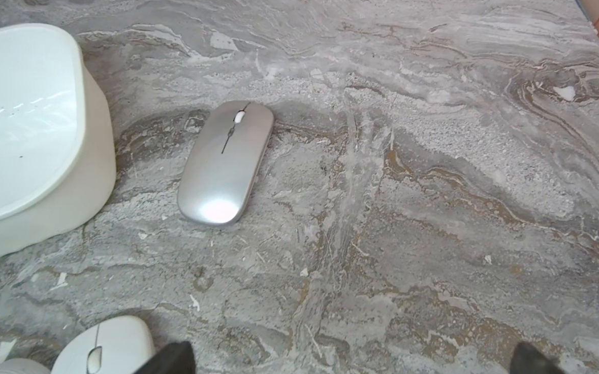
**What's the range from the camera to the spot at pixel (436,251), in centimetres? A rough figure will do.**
26 centimetres

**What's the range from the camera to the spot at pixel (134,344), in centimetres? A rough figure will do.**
25 centimetres

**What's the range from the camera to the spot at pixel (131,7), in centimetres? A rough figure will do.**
42 centimetres

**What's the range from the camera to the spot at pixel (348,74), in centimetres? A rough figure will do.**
35 centimetres

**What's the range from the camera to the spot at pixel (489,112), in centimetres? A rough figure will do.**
31 centimetres

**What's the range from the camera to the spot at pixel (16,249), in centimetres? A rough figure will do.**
30 centimetres

